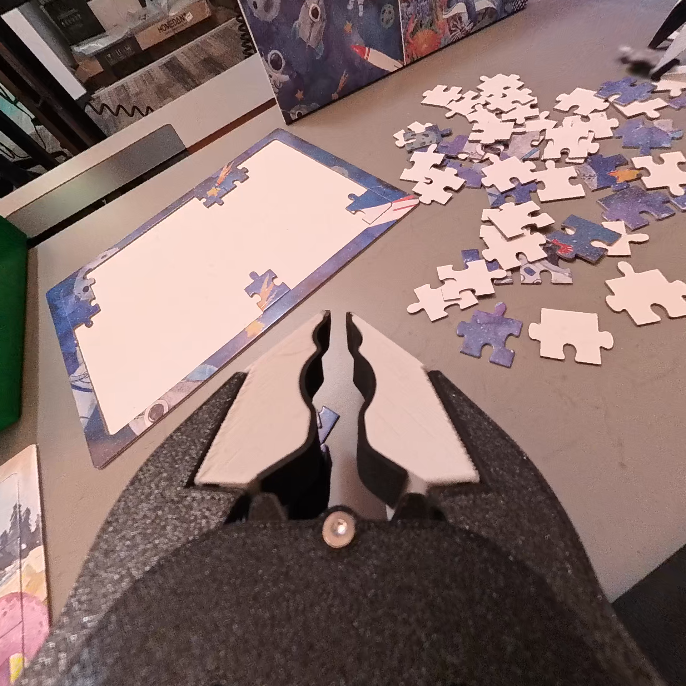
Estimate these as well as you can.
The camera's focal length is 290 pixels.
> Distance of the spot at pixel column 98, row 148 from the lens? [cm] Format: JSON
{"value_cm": 42.2}
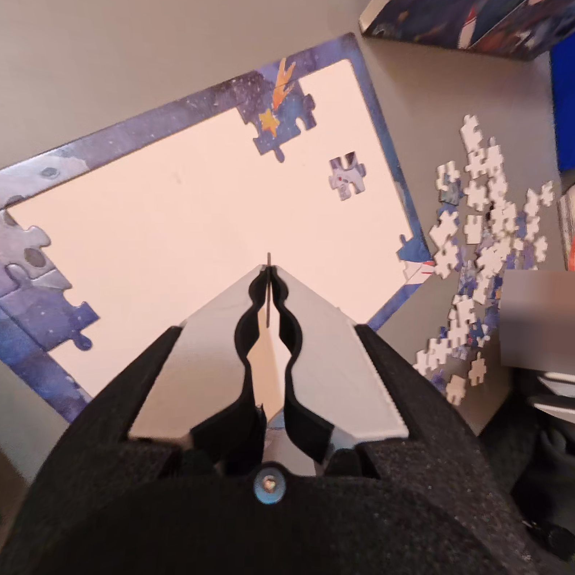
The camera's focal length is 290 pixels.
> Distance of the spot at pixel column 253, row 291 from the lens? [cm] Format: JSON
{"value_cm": 11.4}
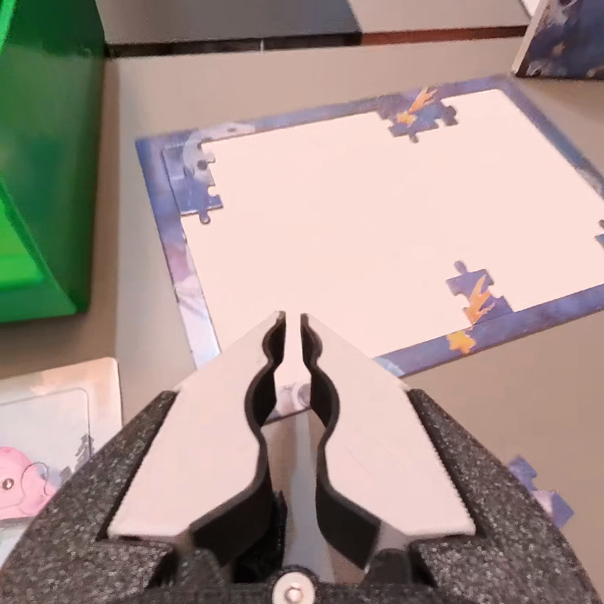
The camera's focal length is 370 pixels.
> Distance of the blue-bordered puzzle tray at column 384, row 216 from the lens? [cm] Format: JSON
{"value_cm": 24.8}
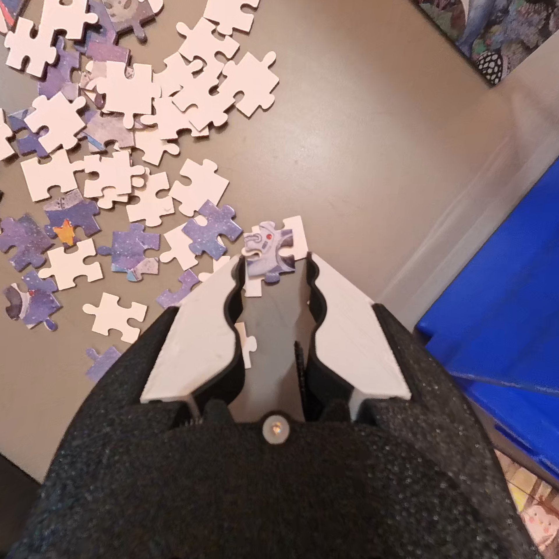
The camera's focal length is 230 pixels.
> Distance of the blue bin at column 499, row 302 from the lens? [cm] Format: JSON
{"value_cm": 10.5}
